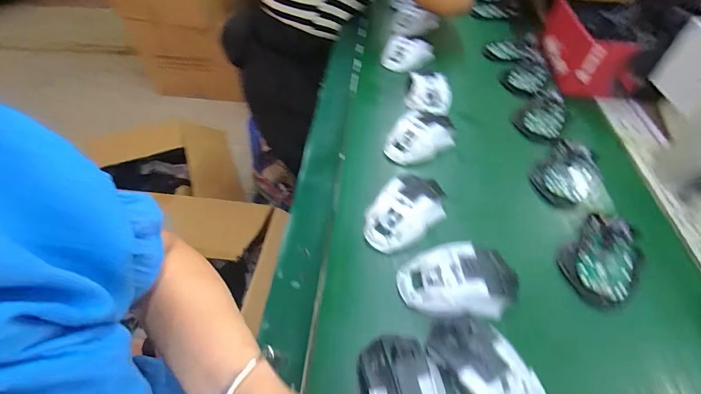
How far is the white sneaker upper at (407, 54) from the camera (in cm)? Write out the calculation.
Opposite edges: (380, 56), (434, 56)
Actual size ≈ 10.0 cm
Size in the image = 434 − 380 = 54 px
Focal length ≈ 340 px
Depth = focal length × actual size ÷ size in the image = 340 × 10.0 ÷ 54 = 63.0 cm
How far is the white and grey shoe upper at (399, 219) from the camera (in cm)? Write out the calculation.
Opposite edges: (366, 242), (437, 183)
Actual size ≈ 10.7 cm
Size in the image = √((437 − 366)² + (242 − 183)²) = 92 px
Depth = focal length × actual size ÷ size in the image = 340 × 10.7 ÷ 92 = 39.5 cm
